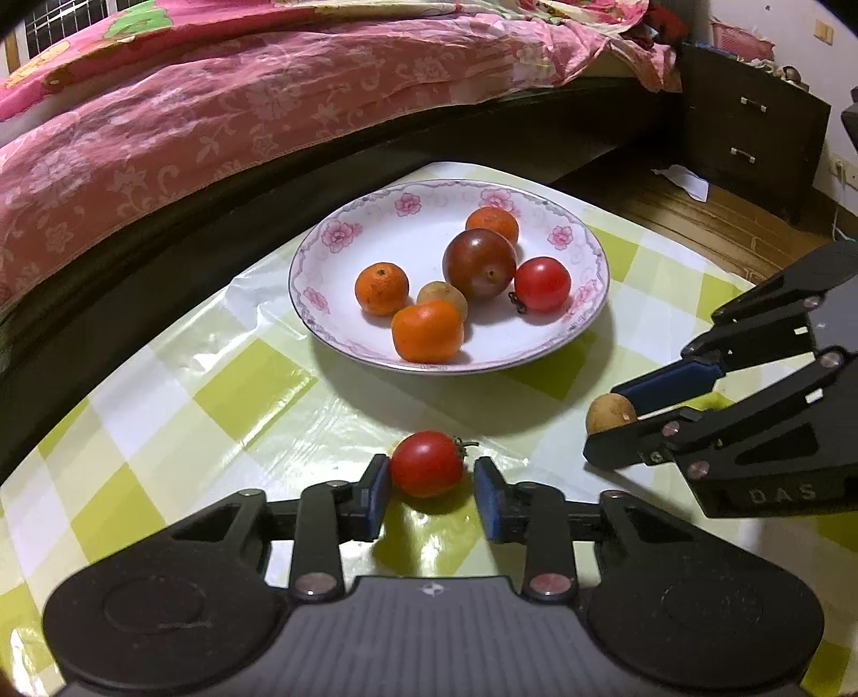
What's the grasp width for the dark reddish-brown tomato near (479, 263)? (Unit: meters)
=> Close to 0.039 m.
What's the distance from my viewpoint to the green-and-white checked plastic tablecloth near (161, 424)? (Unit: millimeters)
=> Maybe 182 mm.
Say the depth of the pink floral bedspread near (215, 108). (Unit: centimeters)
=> Its depth is about 19.5 cm.
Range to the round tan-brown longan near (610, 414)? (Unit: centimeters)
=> Roughly 15.3 cm from the viewpoint.
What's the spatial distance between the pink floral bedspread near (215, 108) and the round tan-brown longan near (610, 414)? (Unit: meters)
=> Around 0.297 m, point to point.
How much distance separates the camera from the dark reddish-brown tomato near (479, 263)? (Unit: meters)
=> Around 0.199 m.
